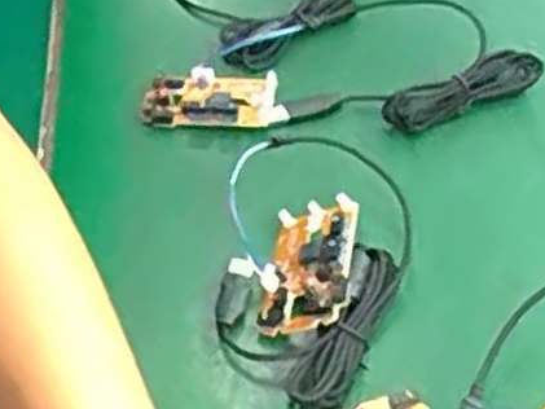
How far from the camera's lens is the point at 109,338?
15.06 inches

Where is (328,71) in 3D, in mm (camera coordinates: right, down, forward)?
(39, -94, 696)

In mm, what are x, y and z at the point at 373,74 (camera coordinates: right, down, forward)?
(69, -90, 680)

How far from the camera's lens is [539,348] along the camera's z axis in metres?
0.50

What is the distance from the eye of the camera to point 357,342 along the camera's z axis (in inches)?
18.28

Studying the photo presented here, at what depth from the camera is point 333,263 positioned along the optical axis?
1.575 feet

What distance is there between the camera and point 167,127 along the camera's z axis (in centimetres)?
59.5

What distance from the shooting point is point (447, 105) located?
0.59 metres

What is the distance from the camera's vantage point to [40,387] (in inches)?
13.96

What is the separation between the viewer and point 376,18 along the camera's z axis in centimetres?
66.5

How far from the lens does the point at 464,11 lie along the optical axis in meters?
0.62

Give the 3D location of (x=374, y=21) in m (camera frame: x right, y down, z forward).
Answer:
(0.069, -0.124, 0.667)

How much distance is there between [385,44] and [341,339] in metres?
0.27
